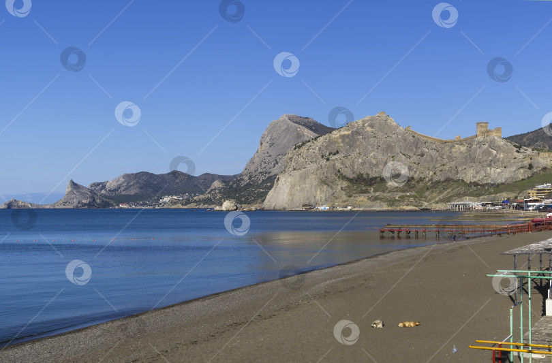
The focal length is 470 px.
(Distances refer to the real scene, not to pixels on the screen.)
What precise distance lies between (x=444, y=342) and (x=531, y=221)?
74.3 m

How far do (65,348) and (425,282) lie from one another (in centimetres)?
1849

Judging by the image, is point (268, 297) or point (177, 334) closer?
point (177, 334)

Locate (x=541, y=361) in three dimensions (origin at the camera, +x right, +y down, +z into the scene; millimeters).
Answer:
(6240, 4245, 11047)

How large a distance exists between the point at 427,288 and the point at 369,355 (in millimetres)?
11549

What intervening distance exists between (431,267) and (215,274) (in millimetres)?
16787

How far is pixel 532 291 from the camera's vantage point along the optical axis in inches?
824

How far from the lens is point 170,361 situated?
48.1ft

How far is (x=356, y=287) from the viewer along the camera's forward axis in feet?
86.6

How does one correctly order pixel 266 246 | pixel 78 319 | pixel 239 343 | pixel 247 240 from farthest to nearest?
pixel 247 240 > pixel 266 246 > pixel 78 319 > pixel 239 343

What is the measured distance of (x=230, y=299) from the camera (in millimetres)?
25703

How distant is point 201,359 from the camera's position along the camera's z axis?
47.9 ft

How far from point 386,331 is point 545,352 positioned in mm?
6549

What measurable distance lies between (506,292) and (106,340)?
17227 millimetres

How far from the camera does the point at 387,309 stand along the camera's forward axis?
65.0 ft

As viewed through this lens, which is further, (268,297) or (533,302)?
(268,297)

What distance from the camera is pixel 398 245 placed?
6062cm

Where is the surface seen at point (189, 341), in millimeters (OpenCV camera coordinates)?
(-3110, 5778, 16953)

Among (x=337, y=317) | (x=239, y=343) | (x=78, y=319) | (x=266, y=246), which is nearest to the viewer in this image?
(x=239, y=343)

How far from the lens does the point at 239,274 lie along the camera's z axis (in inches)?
1467

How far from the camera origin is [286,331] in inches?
687

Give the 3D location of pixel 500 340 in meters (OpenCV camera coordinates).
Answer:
(6.89, 4.87, 14.41)
